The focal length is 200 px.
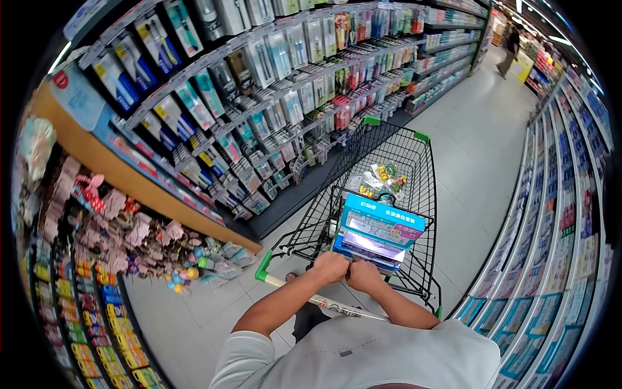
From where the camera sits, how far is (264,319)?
32.0 cm

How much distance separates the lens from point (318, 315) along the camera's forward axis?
0.692m

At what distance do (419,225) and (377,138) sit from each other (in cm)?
132.2

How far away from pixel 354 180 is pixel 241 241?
28.27 inches

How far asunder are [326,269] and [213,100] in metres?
0.663

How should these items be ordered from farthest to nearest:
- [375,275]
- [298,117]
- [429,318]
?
1. [298,117]
2. [375,275]
3. [429,318]

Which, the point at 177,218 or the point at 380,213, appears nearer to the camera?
the point at 380,213

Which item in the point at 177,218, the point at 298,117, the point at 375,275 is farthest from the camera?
the point at 298,117

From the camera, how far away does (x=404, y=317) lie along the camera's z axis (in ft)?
1.170

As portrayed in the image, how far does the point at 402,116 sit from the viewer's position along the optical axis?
1.737m

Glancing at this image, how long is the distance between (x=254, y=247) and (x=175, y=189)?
2.389 feet

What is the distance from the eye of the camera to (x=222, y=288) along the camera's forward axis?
1301 millimetres

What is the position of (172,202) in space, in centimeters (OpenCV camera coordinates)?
(-49.6, 1.3, 56.1)

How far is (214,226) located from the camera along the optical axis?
822 mm

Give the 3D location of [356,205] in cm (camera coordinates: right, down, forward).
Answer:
(10.2, 1.8, 49.6)

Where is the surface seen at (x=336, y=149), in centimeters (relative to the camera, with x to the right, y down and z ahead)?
(16.1, -38.3, 153.9)

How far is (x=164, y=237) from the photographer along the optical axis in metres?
0.589

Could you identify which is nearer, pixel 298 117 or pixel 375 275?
pixel 375 275

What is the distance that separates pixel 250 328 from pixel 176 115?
664 mm

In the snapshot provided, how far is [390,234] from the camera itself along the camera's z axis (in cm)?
51.6

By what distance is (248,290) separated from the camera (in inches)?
51.90

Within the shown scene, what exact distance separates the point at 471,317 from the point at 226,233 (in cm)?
160.3
